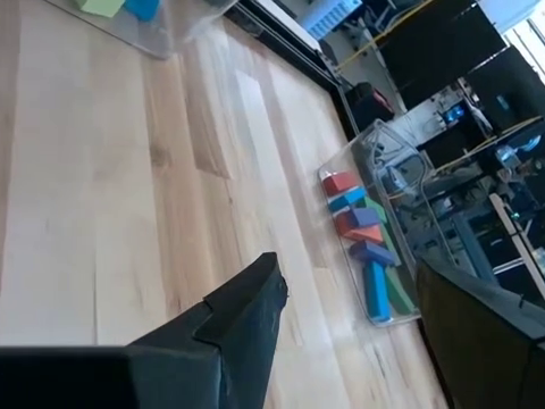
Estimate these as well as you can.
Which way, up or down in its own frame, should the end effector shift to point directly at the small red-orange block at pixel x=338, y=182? down
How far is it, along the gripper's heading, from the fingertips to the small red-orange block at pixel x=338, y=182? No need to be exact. 39 centimeters
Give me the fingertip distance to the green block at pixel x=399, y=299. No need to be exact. 42 centimeters
